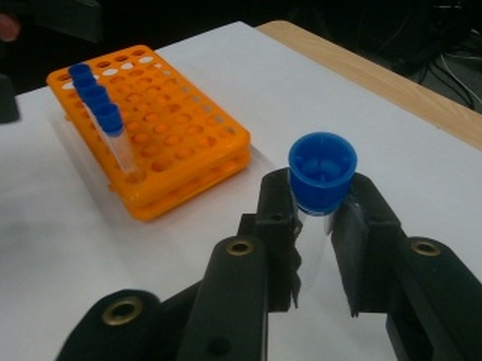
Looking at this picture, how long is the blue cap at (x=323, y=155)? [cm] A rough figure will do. approximately 2 cm
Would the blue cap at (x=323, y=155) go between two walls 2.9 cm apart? yes
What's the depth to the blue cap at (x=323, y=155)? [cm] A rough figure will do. approximately 8 cm
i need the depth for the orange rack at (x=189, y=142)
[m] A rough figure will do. approximately 0.30 m
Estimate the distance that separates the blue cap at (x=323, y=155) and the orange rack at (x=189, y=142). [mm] approximately 236 mm
